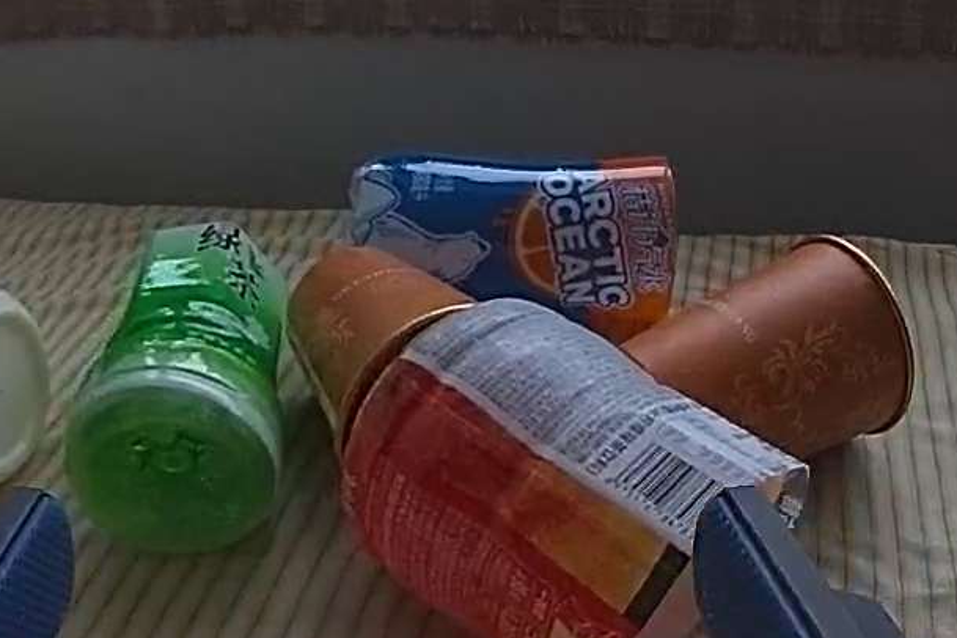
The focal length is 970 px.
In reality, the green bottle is 58 millimetres wide.
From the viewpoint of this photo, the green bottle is 268 millimetres away.
